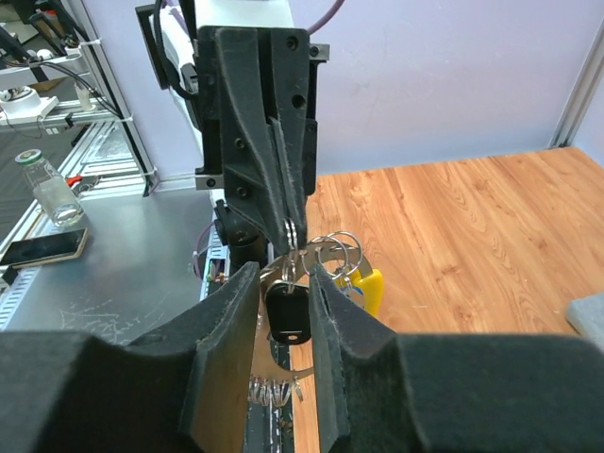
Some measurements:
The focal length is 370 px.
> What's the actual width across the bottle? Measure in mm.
64 mm
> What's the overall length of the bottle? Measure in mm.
175 mm
